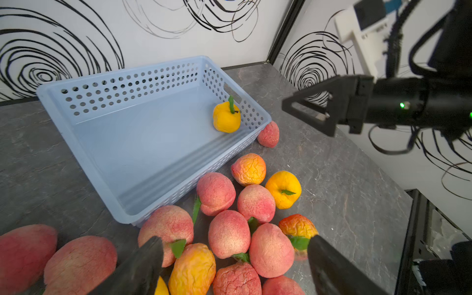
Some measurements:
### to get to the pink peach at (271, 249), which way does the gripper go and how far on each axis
Right 2.1 in, down 5.6 in, forward 3.5 in.

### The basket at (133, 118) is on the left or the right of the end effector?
Left.

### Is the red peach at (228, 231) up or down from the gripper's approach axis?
Down.

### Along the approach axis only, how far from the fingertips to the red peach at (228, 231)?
3.9 in.

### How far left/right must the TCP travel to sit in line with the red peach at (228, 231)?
Left 0.3 in.

